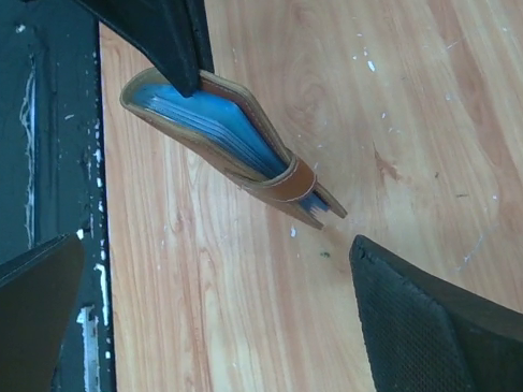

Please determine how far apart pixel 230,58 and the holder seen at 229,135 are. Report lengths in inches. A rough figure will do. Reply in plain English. Around 7in.
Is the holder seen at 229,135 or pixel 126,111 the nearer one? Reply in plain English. Pretty sure it's the holder seen at 229,135.
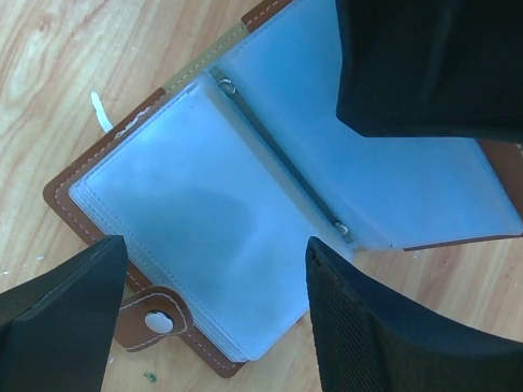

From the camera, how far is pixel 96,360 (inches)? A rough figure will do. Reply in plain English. I'd estimate 5in.
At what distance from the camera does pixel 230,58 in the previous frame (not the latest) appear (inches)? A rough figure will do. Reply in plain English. Close to 14in.
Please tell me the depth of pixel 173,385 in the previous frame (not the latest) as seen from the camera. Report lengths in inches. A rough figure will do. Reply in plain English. I'd say 12in.
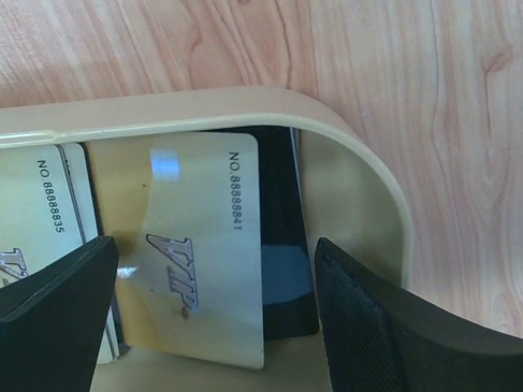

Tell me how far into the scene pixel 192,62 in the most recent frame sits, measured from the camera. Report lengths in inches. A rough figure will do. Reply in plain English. It's about 5in away.
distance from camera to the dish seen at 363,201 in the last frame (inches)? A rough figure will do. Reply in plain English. Around 6in.
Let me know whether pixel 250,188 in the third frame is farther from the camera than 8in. No.
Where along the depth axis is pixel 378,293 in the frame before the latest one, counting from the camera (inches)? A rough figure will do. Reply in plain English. 4in, roughly.
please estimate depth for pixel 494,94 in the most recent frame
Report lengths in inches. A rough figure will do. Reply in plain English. About 6in from the camera.
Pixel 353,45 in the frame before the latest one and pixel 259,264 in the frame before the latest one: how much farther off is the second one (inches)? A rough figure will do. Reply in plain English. Roughly 2in.
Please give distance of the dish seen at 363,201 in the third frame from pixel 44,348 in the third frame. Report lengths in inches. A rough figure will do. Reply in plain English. approx 4in
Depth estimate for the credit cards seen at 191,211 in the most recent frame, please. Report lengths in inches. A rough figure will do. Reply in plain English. The credit cards seen at 191,211 in the most recent frame sits about 5in away.
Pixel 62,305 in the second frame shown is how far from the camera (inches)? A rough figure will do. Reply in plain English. Its depth is about 4in.
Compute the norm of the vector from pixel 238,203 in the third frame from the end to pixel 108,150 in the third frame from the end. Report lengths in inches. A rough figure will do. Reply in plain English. 5in or so.
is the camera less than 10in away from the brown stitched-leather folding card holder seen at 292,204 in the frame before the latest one Yes.
